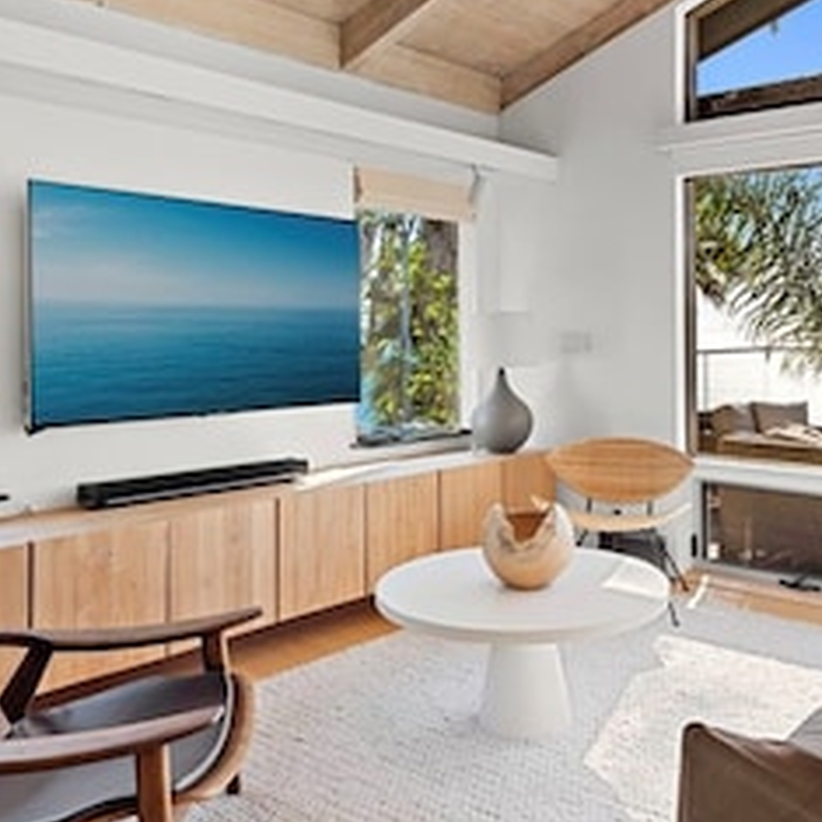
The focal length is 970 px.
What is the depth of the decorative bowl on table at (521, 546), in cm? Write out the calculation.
Opposite edges: (480, 546), (576, 546)
True size ≈ 29.6 cm
Size in the image = 576 - 480 = 96 px
Distance from the camera = focal length * true size / size in the image = 970 * 29.6 / 96 = 299.1 cm
